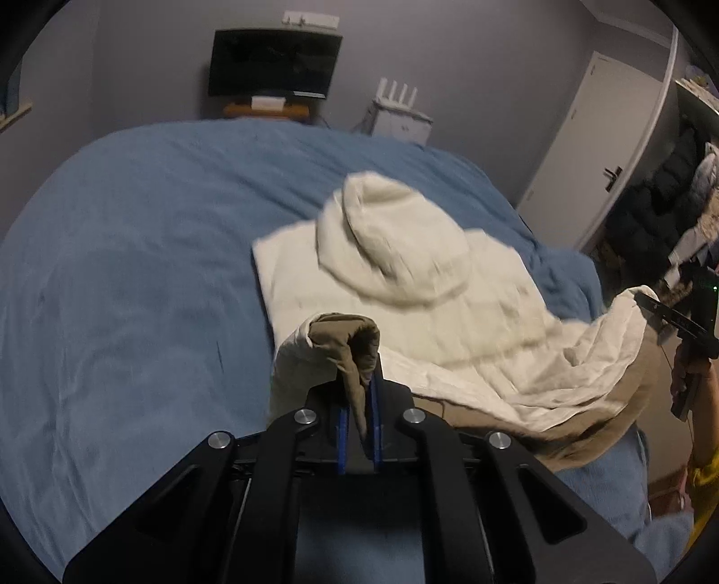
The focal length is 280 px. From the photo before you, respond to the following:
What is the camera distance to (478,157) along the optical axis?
1870 mm

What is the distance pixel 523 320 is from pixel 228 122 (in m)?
1.073

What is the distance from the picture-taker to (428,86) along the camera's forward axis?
138.9cm

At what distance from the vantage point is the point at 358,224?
1.362 ft

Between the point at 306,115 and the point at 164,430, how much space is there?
59.96 inches

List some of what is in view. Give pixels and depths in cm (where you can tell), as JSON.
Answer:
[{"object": "cream hooded jacket", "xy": [450, 315], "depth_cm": 40.4}, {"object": "tan band", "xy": [351, 342]}, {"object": "blue blanket", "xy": [135, 292], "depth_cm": 29.4}, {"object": "door", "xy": [598, 148]}]

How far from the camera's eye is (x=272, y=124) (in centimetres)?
81.9

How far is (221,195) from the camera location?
1.673 ft

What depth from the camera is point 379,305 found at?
37.2cm

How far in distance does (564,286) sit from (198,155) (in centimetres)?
97.5

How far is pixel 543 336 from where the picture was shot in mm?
414

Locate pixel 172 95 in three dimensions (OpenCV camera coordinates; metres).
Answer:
(-1.173, -1.256, 1.088)

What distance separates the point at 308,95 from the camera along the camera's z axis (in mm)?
1317

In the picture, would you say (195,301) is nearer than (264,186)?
Yes

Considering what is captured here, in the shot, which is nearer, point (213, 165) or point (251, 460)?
point (251, 460)

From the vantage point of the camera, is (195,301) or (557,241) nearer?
(195,301)

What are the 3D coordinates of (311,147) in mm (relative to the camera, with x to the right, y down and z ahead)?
(-144, -447, 746)

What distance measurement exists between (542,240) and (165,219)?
2.585 meters
